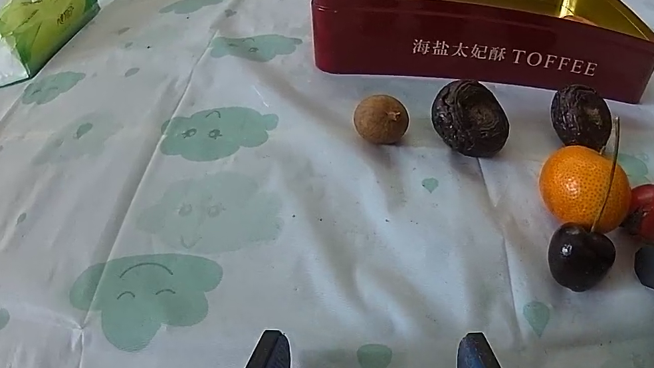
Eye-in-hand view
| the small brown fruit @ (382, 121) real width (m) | 0.025 |
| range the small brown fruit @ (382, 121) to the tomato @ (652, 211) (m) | 0.130 |
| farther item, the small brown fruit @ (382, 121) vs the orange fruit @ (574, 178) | small brown fruit |
